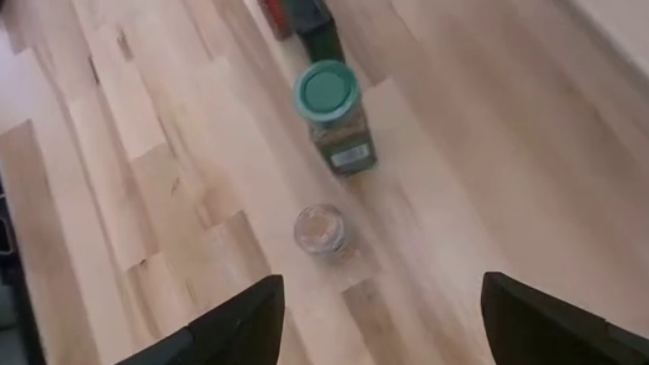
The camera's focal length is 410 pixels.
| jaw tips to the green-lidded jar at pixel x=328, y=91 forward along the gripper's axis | 18.4cm |
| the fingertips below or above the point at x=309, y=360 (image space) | above |
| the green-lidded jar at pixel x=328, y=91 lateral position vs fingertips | 2.4cm to the left |
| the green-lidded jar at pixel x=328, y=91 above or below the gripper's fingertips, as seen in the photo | above |
